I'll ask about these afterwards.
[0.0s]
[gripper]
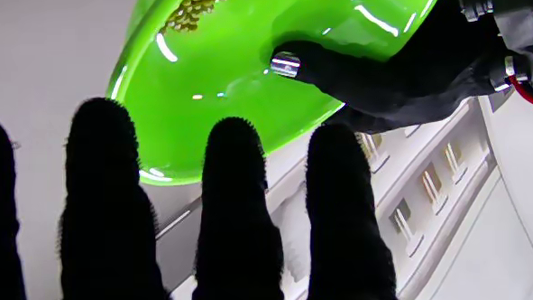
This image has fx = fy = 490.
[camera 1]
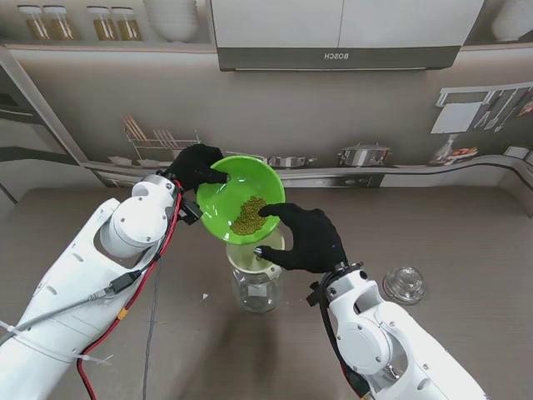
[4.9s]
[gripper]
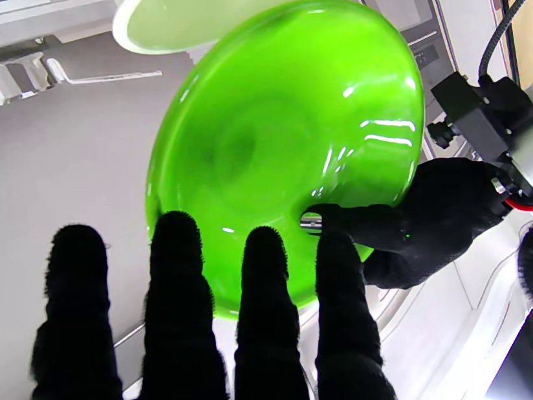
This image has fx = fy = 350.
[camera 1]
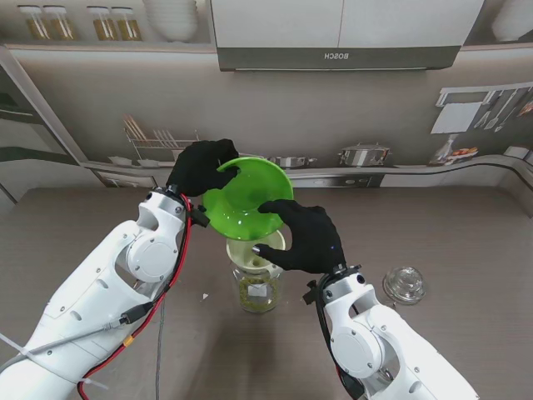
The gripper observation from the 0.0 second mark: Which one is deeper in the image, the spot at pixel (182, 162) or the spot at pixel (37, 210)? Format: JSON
{"result": "spot at pixel (37, 210)"}
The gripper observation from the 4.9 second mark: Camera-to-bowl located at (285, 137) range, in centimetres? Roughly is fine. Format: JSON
{"result_cm": 23}
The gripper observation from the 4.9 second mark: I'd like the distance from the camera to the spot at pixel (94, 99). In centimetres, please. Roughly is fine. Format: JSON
{"result_cm": 41}
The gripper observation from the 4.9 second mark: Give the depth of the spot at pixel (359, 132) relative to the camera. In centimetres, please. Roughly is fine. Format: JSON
{"result_cm": 23}
